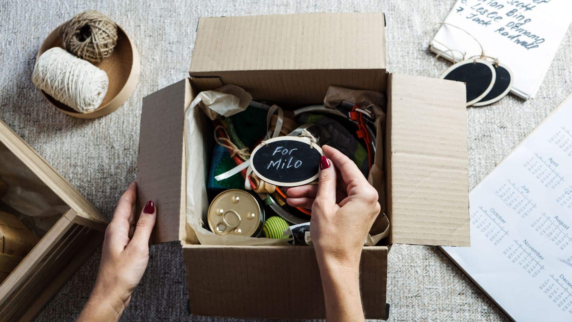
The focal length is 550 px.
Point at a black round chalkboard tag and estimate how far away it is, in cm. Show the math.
Pixel: (286, 161)
Endpoints: (250, 161), (319, 161)
Size in the image = 319 - 250 = 69 px
Physical size ≈ 8.5 cm
Depth = focal length · physical size / size in the image = 550 · 8.5 / 69 = 67.8 cm
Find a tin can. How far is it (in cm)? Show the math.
Pixel: (235, 214)
Endpoints: (208, 211), (263, 217)
Size in the image = √((263 - 208)² + (217 - 211)²) = 55 px
Physical size ≈ 7.4 cm
Depth = focal length · physical size / size in the image = 550 · 7.4 / 55 = 74.0 cm
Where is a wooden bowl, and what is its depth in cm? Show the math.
Pixel: (114, 69)
Endpoints: (40, 91), (140, 69)
Size in the image = √((140 - 40)² + (91 - 69)²) = 102 px
Physical size ≈ 17.0 cm
Depth = focal length · physical size / size in the image = 550 · 17.0 / 102 = 91.7 cm
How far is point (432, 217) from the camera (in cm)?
63.5
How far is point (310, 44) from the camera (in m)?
0.69
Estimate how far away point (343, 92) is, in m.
0.71
